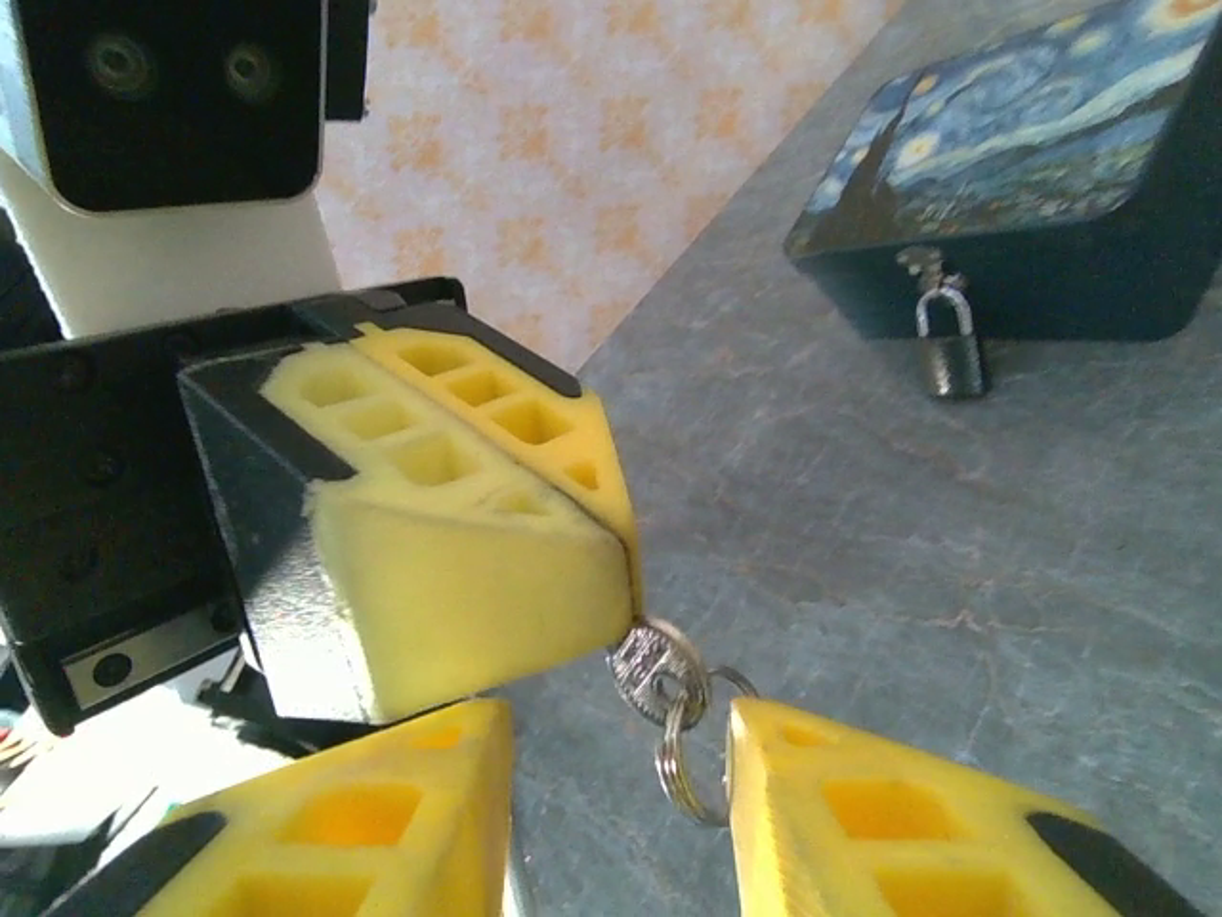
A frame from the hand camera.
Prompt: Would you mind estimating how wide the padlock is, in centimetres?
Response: 2.3

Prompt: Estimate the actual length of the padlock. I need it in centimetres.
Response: 5.3

